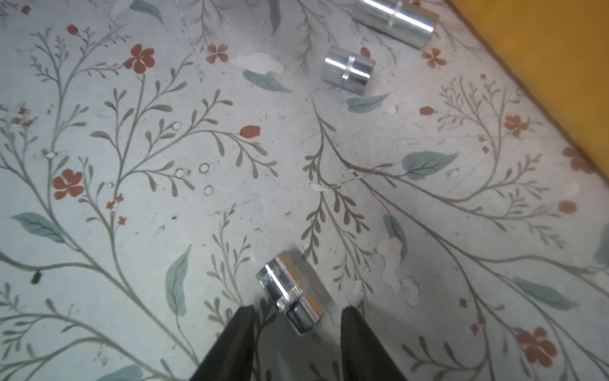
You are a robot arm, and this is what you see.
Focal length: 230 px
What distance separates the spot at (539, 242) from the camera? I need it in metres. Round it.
0.12
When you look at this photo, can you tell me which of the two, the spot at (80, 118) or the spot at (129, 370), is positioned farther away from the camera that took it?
spot at (80, 118)
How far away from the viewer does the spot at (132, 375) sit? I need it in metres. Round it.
0.09
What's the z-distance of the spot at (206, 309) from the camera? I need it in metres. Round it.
0.10
